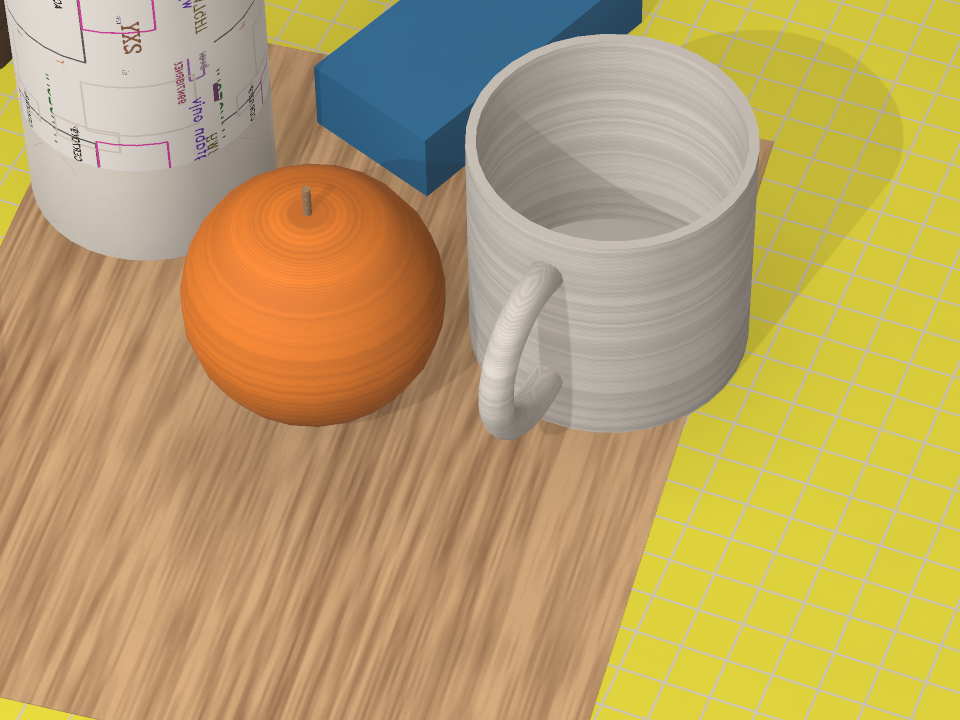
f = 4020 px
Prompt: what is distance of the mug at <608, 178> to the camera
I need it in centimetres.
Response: 120.7

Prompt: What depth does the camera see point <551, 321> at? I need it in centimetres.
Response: 114.1

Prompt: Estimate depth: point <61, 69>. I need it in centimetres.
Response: 116.2

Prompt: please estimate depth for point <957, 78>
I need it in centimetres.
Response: 126.4

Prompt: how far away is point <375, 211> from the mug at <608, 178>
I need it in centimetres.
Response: 9.7

